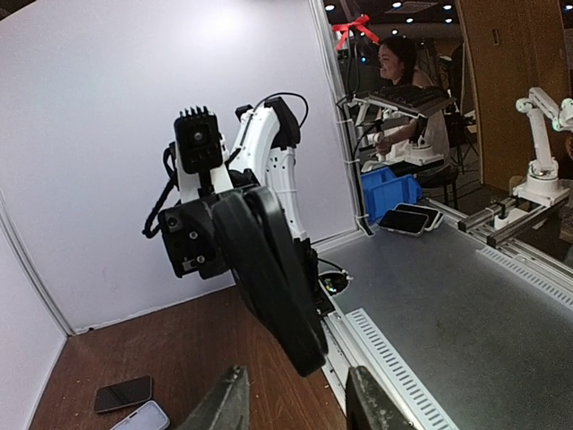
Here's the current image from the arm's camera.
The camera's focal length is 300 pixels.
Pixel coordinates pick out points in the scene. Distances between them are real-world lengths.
Euclidean distance the spot at pixel 332,280 to the spot at pixel 124,412 = 55.0 cm
the spot at pixel 47,247 observed depth = 67.9 cm
depth reading for the spot at pixel 532,351 = 36.0 cm
the spot at pixel 474,288 camera range = 54.3 cm
the spot at pixel 191,394 to the spot at pixel 532,351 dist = 60.6 cm
measured depth of the spot at pixel 191,394 = 47.9 cm
distance from camera to the spot at pixel 332,280 = 70.8 cm
the spot at pixel 407,313 camera distance = 54.3 cm
